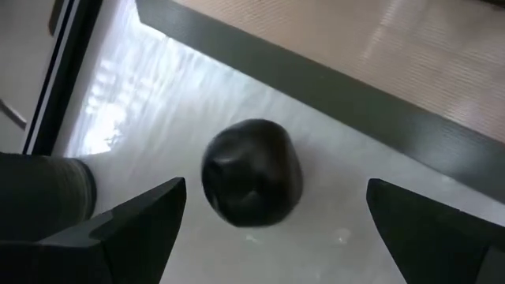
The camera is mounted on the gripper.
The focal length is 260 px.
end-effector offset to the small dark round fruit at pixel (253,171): Left 0.011 m, up 0.004 m, forward 0.008 m
